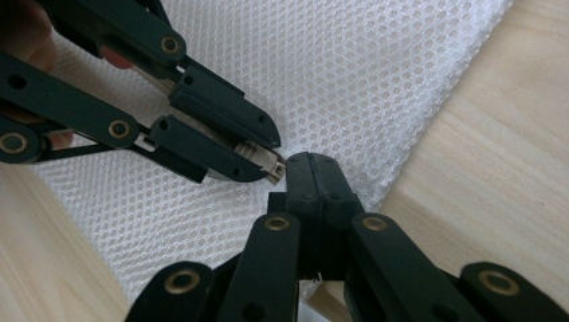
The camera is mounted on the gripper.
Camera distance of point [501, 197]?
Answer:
It's 10cm away.
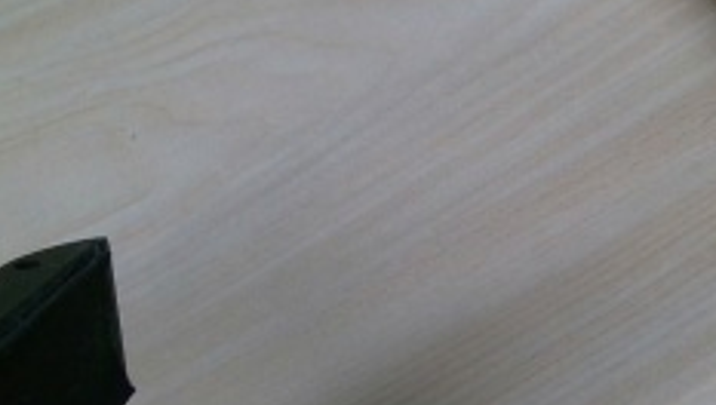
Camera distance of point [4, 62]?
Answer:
It's 18cm away.
